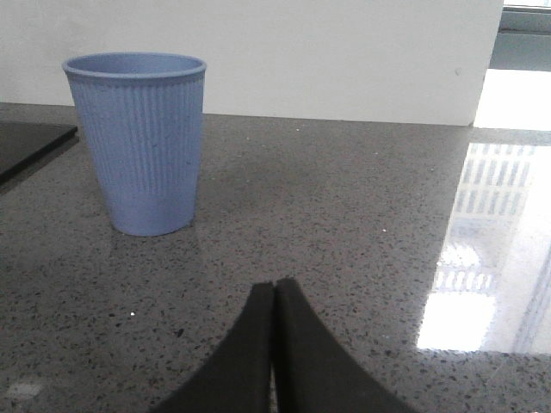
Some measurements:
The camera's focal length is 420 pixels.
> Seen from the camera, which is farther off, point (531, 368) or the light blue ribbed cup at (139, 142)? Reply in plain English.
Of point (531, 368) and the light blue ribbed cup at (139, 142), the one sitting further away is the light blue ribbed cup at (139, 142).
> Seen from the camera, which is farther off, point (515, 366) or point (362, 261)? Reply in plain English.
Of point (515, 366) and point (362, 261), the one sitting further away is point (362, 261).
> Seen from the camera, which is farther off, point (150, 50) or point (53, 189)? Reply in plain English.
Of point (150, 50) and point (53, 189), the one sitting further away is point (150, 50).
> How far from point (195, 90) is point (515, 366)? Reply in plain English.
The distance of point (515, 366) from point (195, 90) is about 22.0 centimetres.
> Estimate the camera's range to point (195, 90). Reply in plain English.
Along the camera's viewing axis, point (195, 90) is 25.0 centimetres out.
